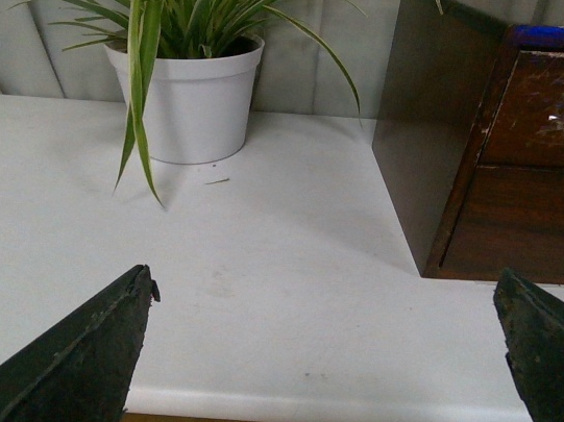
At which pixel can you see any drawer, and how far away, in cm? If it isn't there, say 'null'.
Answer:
(546, 104), 27.2 centimeters
